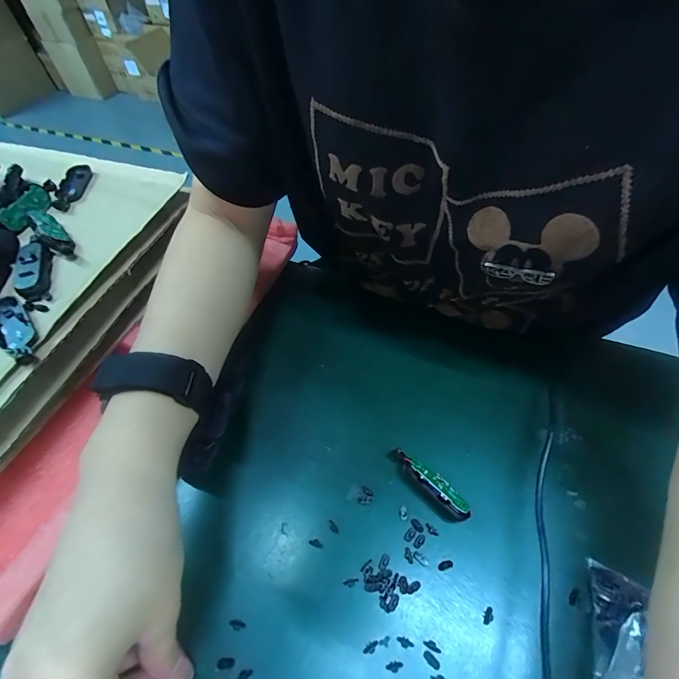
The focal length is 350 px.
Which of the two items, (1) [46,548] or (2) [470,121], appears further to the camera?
(1) [46,548]

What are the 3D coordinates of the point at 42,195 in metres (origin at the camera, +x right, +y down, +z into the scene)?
(-0.240, -0.117, 0.286)

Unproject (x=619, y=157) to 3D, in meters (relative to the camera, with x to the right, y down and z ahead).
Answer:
(0.111, -0.072, 0.140)

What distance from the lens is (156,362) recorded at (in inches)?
7.68

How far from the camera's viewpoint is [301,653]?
0.615 ft

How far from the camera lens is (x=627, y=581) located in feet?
0.648

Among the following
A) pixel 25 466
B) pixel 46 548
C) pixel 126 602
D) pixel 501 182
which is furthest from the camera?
pixel 25 466

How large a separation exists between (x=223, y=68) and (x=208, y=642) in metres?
0.313

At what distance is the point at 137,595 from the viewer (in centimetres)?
14.5

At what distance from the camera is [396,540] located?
218mm

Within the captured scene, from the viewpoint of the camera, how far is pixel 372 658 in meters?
0.185

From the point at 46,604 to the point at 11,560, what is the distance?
10.5cm

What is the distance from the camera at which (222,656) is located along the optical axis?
188mm

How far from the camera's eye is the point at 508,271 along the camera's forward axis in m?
0.199

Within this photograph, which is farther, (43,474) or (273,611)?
(43,474)

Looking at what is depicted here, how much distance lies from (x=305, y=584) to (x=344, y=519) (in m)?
0.041

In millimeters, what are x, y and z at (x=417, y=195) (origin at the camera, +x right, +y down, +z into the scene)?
(45, -83, 206)

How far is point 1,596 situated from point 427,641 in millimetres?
220

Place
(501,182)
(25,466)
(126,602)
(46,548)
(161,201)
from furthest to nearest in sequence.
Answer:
(161,201)
(25,466)
(46,548)
(501,182)
(126,602)

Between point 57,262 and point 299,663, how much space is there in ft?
0.983

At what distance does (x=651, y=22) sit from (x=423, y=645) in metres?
0.283

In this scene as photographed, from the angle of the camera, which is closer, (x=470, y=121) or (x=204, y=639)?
(x=470, y=121)

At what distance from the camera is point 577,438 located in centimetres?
25.2
